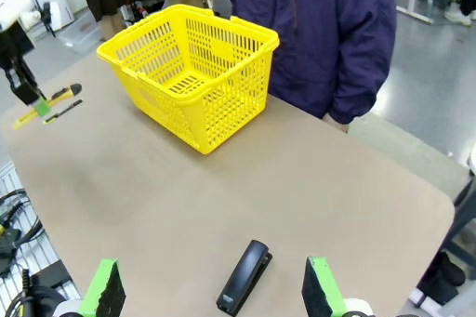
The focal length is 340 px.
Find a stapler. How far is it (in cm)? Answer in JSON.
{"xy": [245, 276], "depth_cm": 47.1}
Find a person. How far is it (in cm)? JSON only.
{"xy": [310, 5], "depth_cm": 60.0}
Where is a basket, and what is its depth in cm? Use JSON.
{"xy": [218, 107], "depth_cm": 61.8}
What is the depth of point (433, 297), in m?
1.10
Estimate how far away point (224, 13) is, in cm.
306.9
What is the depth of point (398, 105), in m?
1.93
